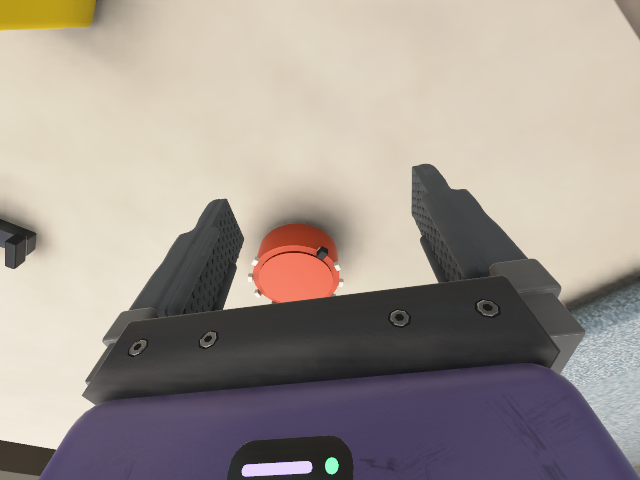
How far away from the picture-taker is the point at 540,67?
0.22 m

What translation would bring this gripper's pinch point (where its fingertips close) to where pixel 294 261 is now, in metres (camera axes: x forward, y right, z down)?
(0.132, -0.026, 0.040)

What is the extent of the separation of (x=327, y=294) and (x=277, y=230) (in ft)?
0.30

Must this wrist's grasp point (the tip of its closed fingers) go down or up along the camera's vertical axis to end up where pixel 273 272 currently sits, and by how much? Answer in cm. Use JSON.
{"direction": "down", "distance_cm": 5.2}

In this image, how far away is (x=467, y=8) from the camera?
20.1 cm

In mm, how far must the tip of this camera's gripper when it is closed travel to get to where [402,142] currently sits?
148

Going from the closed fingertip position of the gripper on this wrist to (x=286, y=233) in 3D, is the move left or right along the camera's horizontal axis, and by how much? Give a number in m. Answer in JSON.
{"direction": "left", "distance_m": 0.035}

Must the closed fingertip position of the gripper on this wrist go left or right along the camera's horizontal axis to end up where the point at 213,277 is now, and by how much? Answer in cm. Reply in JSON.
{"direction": "left", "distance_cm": 4.7}

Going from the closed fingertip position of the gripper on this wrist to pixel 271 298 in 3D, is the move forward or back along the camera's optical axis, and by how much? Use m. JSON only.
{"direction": "forward", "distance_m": 0.170}

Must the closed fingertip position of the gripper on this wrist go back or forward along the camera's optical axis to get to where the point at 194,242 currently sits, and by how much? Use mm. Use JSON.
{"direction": "back", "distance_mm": 33}

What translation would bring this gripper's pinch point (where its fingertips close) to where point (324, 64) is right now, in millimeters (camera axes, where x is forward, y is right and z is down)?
(69, 3, -119)

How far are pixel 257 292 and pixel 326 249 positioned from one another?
96mm

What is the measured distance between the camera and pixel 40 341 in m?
0.46

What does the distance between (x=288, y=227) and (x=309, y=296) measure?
8.1cm

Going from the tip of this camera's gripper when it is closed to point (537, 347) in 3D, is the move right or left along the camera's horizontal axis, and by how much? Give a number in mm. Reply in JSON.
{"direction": "right", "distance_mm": 38}

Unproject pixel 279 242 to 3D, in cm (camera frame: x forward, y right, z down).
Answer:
(28.3, -4.0, 0.2)

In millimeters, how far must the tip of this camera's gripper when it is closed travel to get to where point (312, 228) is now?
151

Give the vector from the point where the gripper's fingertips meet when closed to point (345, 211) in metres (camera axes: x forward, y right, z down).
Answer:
(0.152, 0.027, -0.012)

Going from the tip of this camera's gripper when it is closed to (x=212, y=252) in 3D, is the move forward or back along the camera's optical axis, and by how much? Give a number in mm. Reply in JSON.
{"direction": "back", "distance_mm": 26}

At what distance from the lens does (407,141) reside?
0.26 metres
